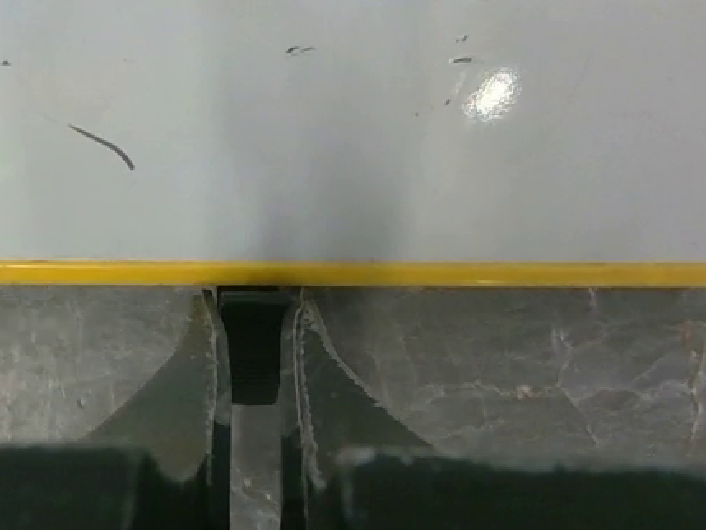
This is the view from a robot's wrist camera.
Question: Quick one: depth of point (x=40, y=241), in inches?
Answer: 5.2 inches

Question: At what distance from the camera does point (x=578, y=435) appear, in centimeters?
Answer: 17.7 centimeters

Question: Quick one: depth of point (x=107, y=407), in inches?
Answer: 6.4 inches

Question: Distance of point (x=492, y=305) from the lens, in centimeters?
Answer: 17.5 centimeters

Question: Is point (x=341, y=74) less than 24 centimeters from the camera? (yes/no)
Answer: yes

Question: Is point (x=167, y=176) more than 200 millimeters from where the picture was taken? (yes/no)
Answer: no

